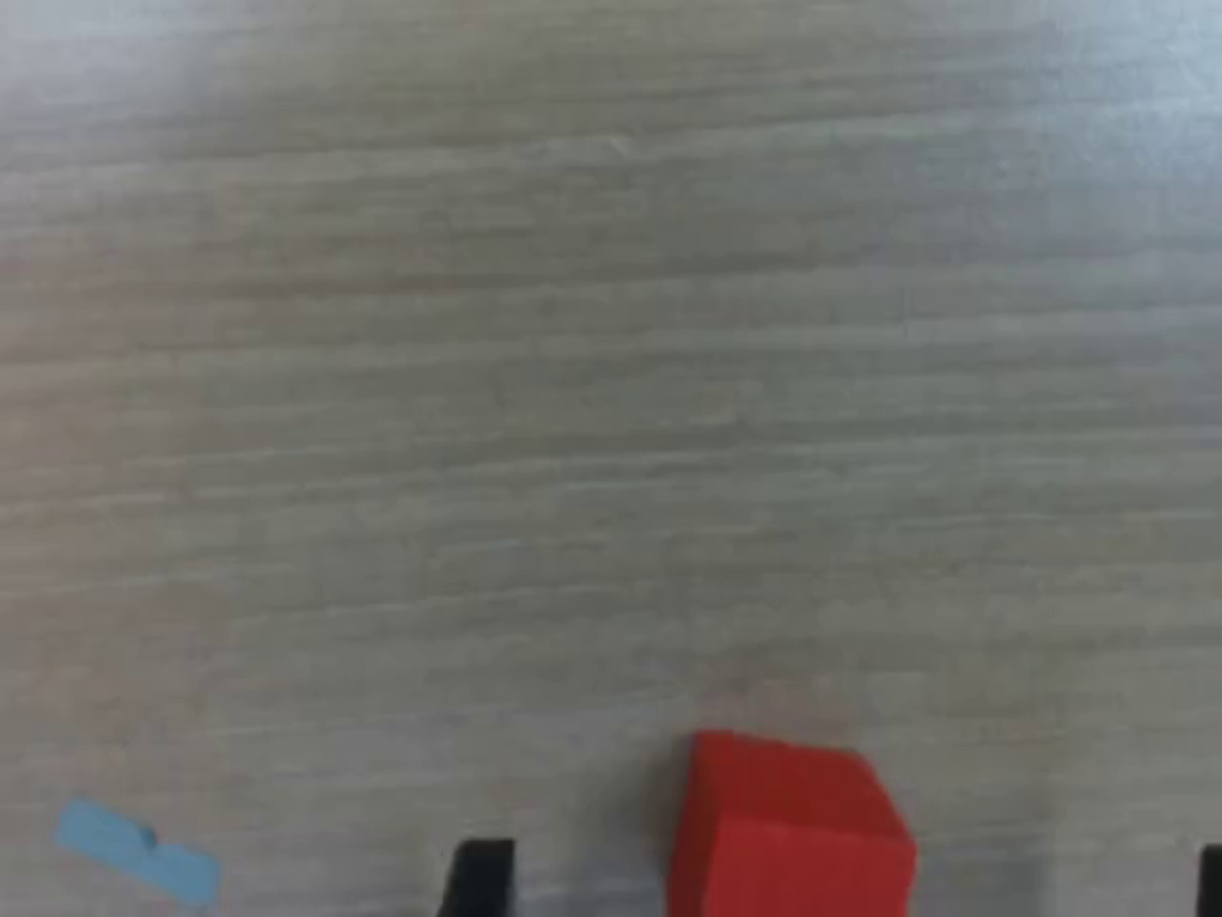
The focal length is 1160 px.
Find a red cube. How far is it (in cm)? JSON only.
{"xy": [791, 831], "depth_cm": 14.1}
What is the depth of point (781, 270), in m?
0.155
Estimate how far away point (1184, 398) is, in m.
0.161
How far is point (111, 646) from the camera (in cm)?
15.9
